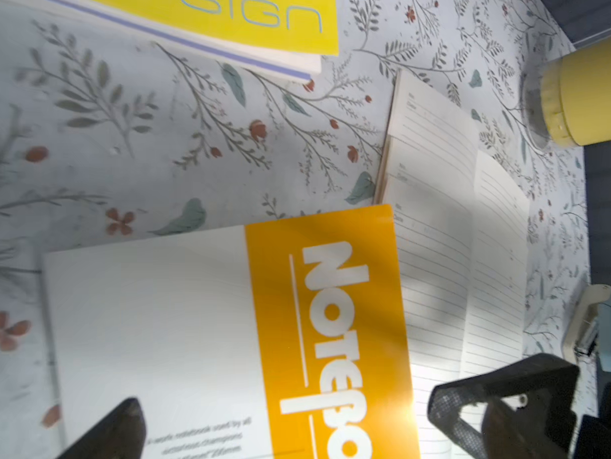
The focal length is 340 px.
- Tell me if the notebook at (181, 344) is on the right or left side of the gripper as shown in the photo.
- Left
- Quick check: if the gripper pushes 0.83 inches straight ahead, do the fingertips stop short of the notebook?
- Yes
